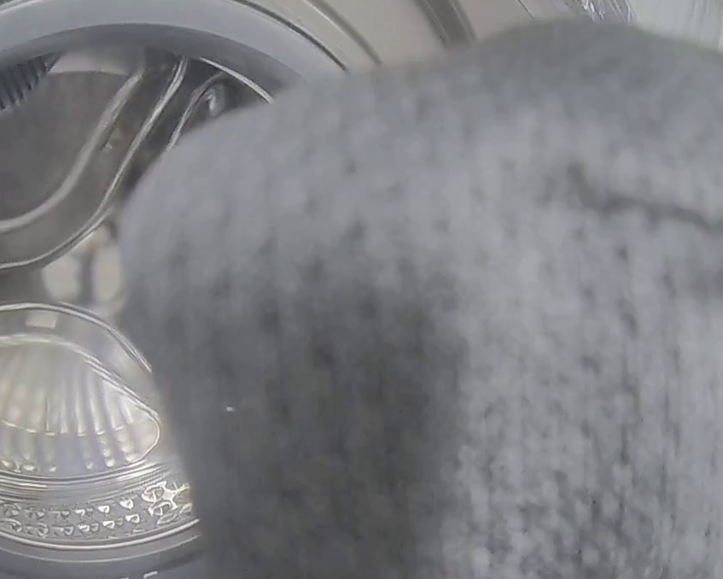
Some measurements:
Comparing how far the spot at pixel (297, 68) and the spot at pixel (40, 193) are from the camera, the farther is the spot at pixel (40, 193).
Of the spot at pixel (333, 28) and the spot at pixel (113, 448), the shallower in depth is the spot at pixel (333, 28).
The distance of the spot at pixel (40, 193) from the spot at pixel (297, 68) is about 0.31 meters.
